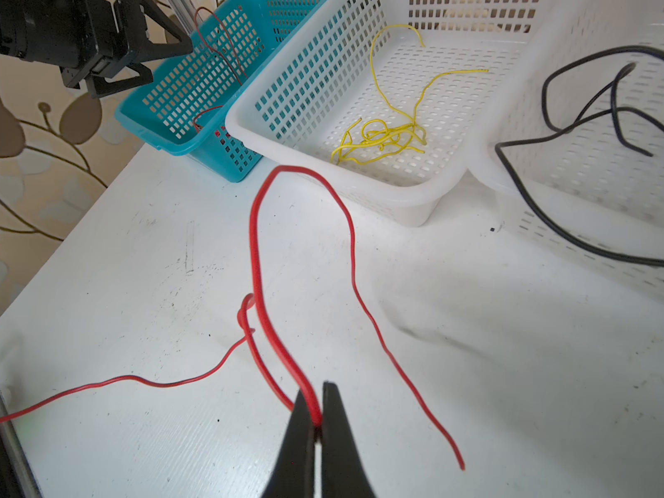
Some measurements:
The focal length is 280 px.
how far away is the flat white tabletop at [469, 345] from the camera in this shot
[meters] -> 0.234
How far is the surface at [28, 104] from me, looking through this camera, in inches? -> 18.1
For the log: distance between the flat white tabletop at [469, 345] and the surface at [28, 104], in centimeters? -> 75.3
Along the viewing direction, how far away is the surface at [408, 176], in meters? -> 0.317
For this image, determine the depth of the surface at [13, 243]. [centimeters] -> 49.4
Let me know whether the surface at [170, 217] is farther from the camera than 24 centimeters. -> Yes
